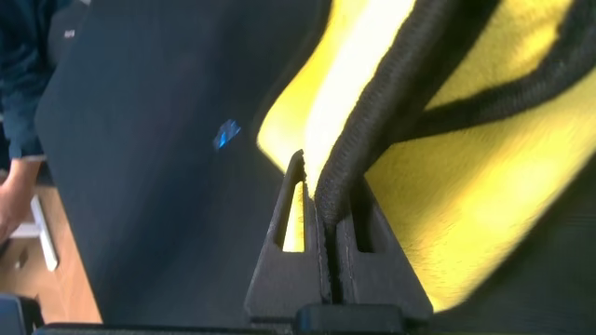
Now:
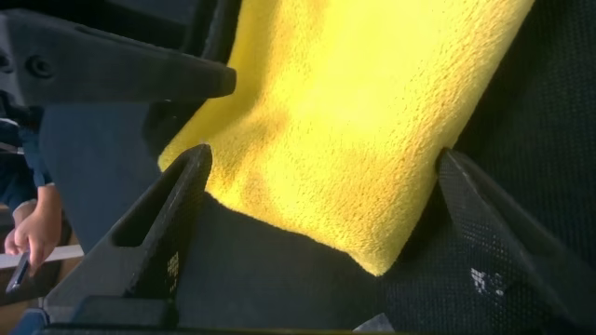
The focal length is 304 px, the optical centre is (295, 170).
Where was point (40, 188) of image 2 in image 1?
[14, 161]
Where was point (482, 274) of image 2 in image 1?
on the gripper
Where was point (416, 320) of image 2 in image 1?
out of view
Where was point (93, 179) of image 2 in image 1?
[101, 166]
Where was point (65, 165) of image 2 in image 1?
[67, 145]
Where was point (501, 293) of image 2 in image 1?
on the gripper
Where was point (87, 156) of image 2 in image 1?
[96, 142]
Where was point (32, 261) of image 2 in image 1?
out of view
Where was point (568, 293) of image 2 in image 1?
on the gripper
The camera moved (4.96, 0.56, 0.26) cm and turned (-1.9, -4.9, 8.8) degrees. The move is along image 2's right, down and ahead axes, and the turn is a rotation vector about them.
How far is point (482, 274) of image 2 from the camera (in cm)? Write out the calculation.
Same point in image 1: it moves with the camera, so can't triangulate
Depth: about 8.5 cm
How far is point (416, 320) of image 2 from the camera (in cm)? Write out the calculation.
Same point in image 1: out of view, so can't triangulate
Depth: about 13.7 cm
